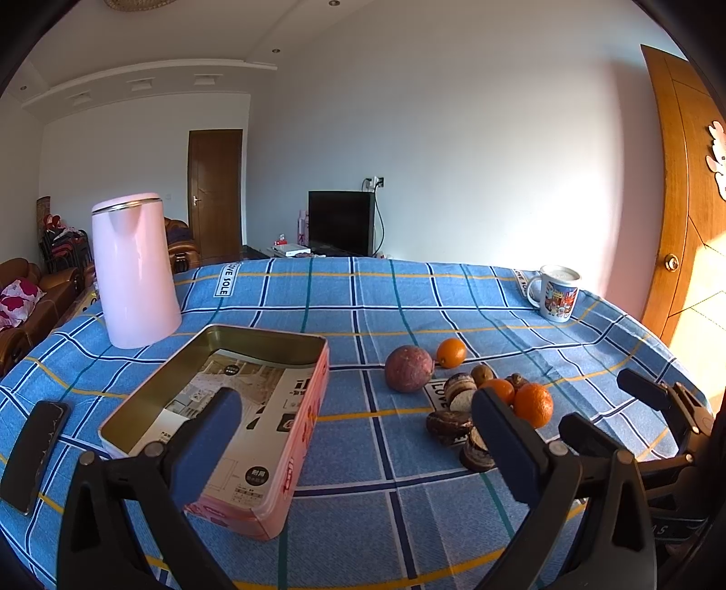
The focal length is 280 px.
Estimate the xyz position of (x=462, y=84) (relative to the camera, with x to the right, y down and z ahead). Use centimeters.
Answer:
(58.4, -123.8, 105.3)

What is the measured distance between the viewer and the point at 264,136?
120.14 inches

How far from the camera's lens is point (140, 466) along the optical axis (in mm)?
51

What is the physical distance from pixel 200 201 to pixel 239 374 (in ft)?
14.23

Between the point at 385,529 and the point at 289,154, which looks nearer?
the point at 385,529

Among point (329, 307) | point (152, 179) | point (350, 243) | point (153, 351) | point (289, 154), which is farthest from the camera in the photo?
point (152, 179)

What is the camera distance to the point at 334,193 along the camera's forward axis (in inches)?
73.84

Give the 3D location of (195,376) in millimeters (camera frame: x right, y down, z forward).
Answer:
(-183, 75, 273)

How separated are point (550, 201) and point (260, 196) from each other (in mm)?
3533

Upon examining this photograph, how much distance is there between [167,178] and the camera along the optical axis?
3.02m

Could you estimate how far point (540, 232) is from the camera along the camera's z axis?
1039 millimetres

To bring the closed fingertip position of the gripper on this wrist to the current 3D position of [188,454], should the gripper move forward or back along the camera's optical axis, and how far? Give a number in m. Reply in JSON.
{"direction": "back", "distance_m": 0.068}

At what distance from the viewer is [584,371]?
0.976 ft

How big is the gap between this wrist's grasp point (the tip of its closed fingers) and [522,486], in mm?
89

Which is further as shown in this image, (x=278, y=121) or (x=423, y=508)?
(x=278, y=121)

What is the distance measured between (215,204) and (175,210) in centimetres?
68.1

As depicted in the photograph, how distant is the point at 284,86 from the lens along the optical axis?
2431 millimetres

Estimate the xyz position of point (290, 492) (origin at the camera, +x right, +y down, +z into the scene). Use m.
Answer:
(-0.044, 0.125, 0.157)

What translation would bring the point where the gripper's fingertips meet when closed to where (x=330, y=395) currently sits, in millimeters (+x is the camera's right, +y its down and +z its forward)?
(-25, 51, 143)

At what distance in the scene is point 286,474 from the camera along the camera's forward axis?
15.2 centimetres

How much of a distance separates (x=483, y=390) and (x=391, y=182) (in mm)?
1809

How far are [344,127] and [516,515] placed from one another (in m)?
2.38

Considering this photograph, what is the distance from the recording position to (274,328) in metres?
0.40

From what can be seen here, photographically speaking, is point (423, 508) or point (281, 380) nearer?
point (423, 508)

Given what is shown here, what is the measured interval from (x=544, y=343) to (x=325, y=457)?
1.236 feet

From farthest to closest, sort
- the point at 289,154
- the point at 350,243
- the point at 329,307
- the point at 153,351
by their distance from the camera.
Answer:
the point at 289,154 > the point at 350,243 > the point at 329,307 > the point at 153,351

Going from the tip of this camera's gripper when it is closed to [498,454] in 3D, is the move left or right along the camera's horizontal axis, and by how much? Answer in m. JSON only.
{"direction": "right", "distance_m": 0.051}
